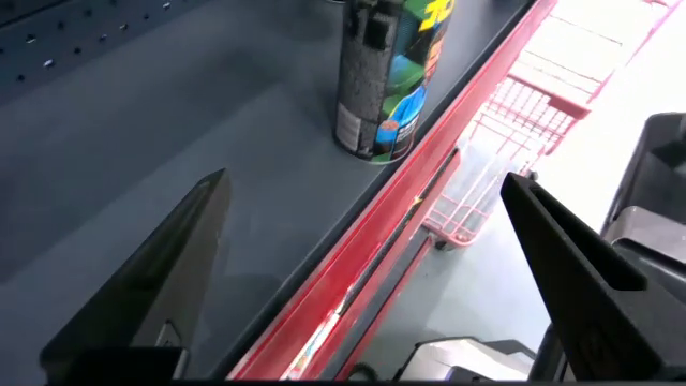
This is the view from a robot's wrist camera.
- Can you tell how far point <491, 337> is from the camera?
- Close to 46.5 in.
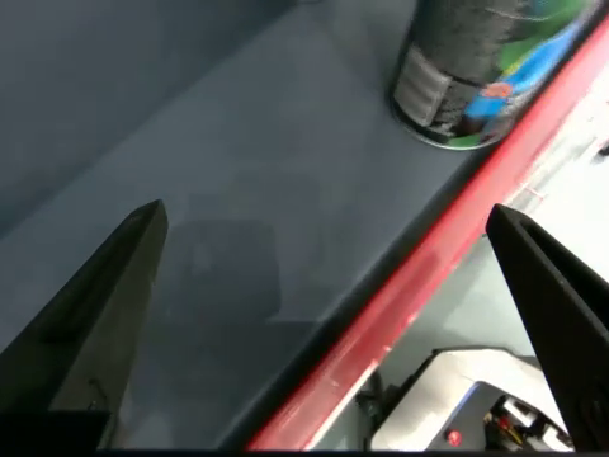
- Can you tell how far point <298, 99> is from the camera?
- Close to 9.1 in.
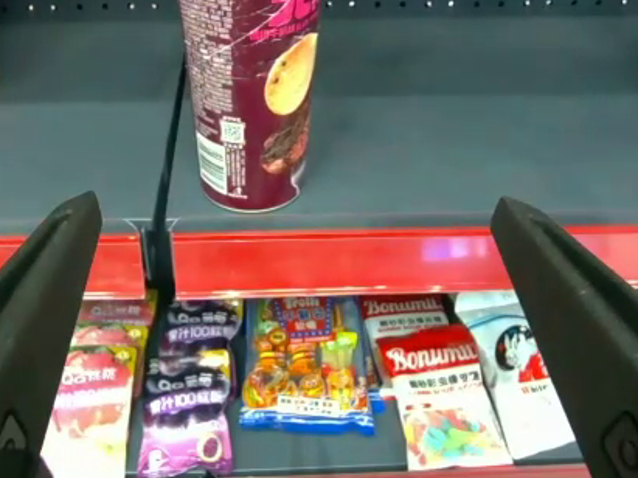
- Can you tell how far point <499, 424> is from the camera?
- Close to 26.5 in.
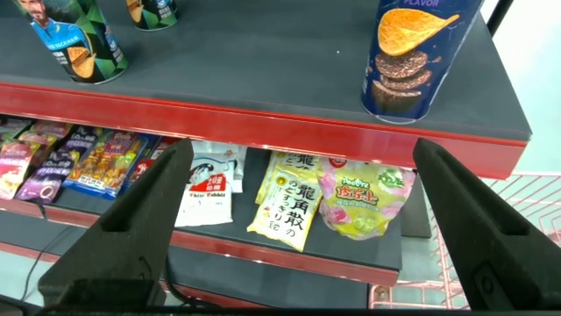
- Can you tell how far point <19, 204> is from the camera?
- Close to 28.4 in.
